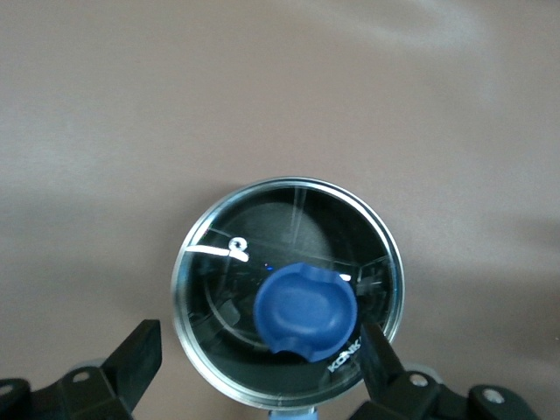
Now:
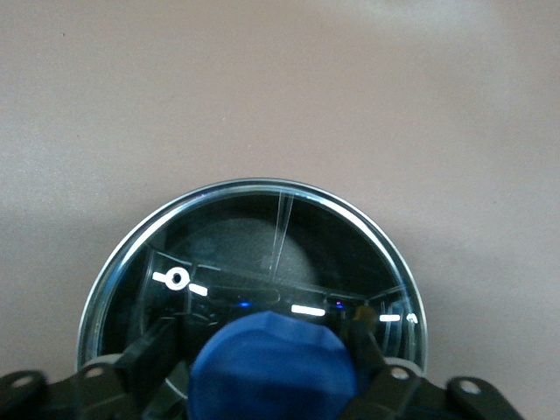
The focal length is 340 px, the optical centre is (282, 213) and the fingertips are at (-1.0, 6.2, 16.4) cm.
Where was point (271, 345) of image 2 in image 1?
[304, 283]
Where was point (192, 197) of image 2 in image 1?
[242, 191]
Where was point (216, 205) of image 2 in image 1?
[258, 194]
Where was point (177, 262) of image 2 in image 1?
[230, 237]
